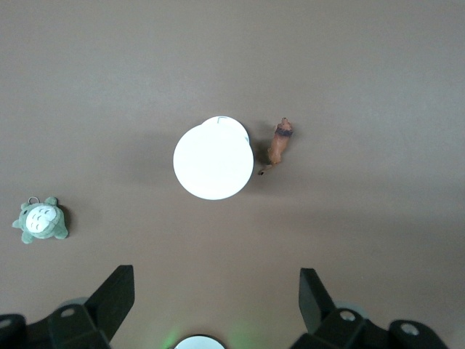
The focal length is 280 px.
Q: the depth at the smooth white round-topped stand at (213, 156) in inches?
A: It's 15.9 inches away.
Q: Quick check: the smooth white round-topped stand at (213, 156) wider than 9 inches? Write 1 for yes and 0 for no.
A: 0
